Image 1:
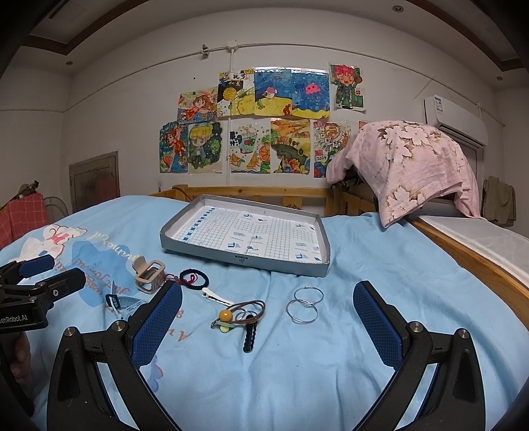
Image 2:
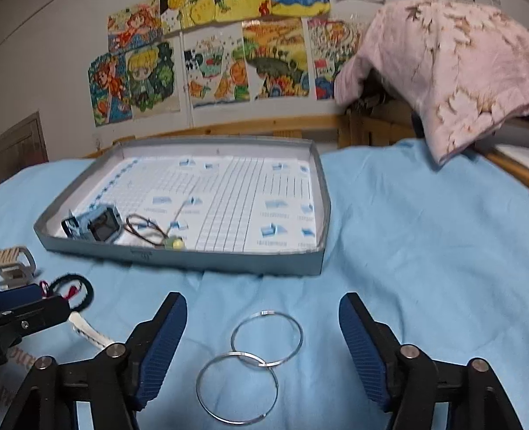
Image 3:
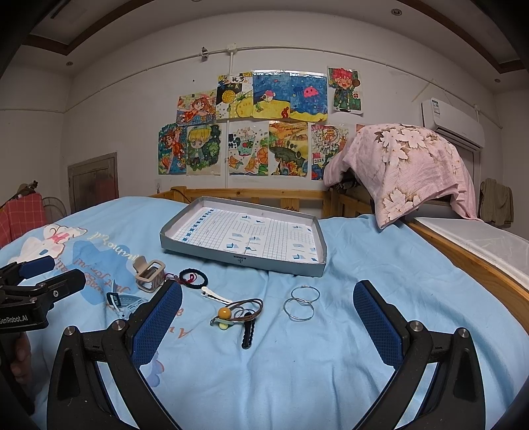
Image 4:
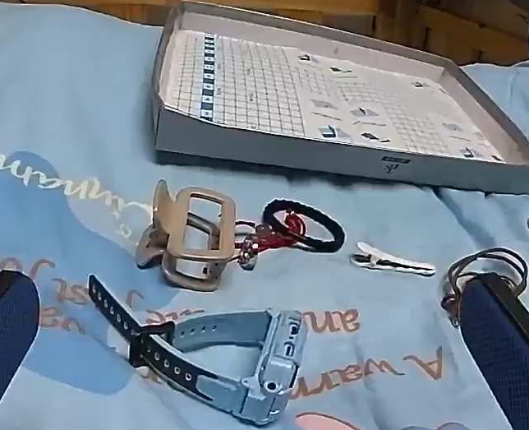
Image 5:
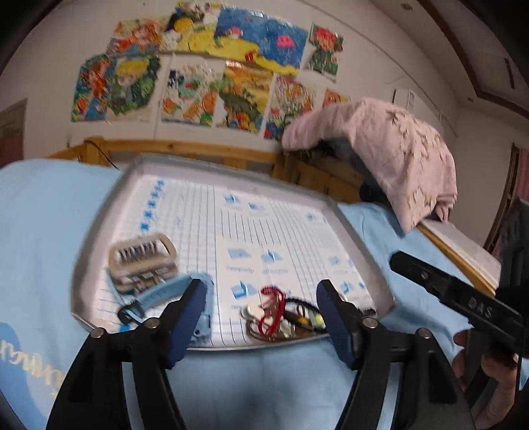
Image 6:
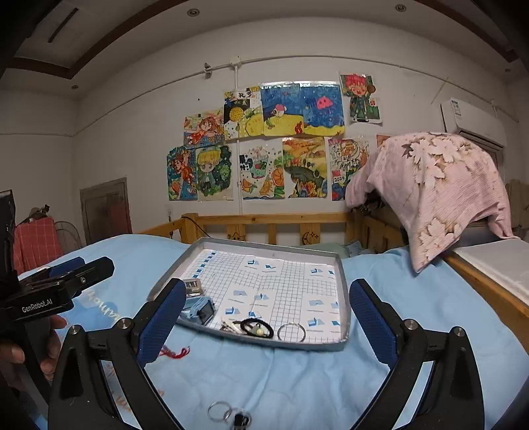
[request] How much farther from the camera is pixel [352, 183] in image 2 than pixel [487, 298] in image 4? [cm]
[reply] 22.2 cm.
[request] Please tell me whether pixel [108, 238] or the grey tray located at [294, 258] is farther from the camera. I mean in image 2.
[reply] Pixel [108, 238].
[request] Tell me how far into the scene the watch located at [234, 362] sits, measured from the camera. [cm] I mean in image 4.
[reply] 24.1 cm.
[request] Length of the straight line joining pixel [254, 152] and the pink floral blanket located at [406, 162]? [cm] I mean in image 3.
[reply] 97.5 cm.
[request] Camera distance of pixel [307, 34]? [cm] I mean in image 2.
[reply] 94.7 cm.
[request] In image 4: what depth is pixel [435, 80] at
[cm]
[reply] 58.5 cm.
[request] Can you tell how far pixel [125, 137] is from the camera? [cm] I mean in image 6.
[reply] 133.2 cm.
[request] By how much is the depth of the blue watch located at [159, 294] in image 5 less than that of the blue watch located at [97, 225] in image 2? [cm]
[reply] 11.0 cm.
